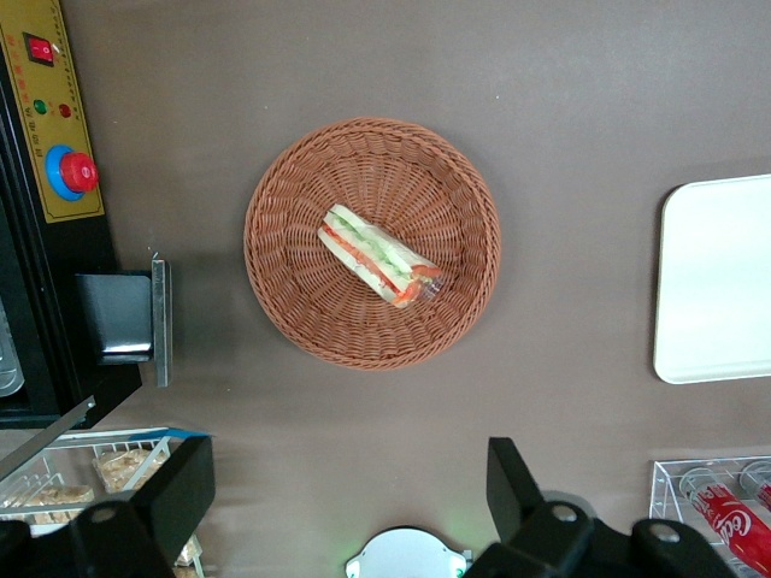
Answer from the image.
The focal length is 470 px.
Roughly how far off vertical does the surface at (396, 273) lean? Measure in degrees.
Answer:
53°
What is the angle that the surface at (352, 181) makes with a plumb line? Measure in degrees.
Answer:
88°
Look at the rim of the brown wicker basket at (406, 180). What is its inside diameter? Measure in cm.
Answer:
27.3 centimetres
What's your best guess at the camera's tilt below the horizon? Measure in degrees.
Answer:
73°
